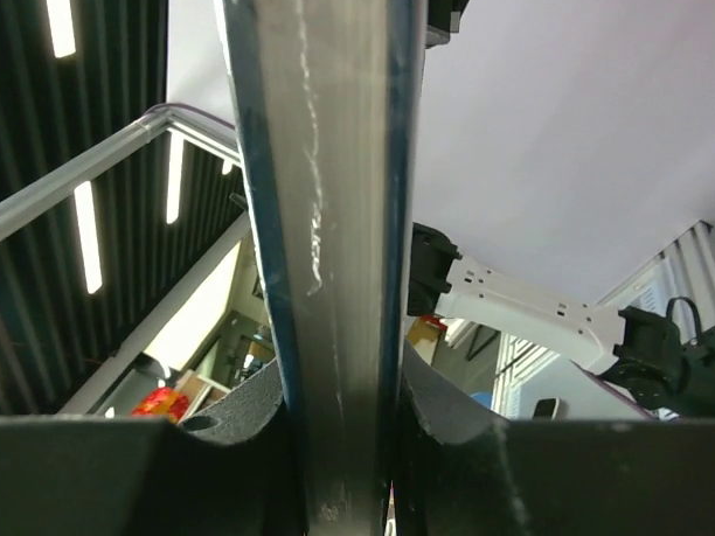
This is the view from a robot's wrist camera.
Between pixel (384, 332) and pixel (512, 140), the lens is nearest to pixel (384, 332).
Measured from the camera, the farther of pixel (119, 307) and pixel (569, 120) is pixel (119, 307).
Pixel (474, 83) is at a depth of 67.2 cm.
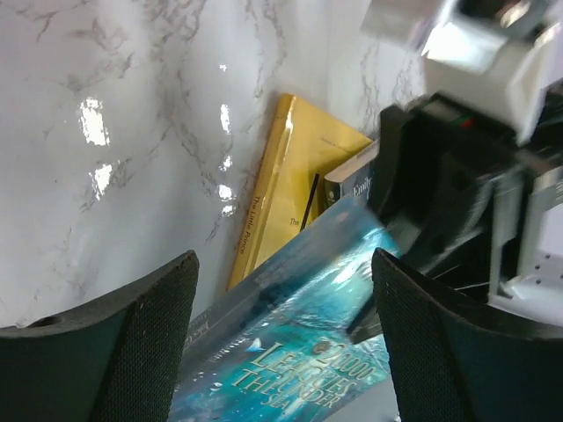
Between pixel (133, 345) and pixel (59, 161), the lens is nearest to pixel (133, 345).
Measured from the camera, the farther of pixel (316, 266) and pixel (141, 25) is pixel (141, 25).
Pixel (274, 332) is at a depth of 17.5 cm.
